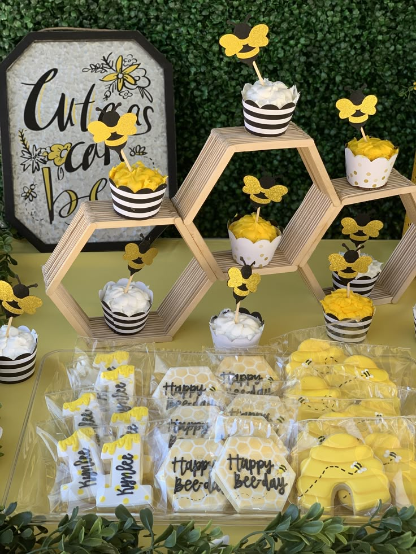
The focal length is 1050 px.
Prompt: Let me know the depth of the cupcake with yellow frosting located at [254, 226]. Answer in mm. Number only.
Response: 1360

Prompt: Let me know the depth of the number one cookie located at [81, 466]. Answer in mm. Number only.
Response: 1121

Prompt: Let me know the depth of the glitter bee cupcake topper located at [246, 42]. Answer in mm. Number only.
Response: 1284

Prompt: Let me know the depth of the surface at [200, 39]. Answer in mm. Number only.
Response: 1520

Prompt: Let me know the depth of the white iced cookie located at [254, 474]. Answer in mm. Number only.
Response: 1103

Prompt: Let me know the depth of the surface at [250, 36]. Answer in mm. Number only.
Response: 1282

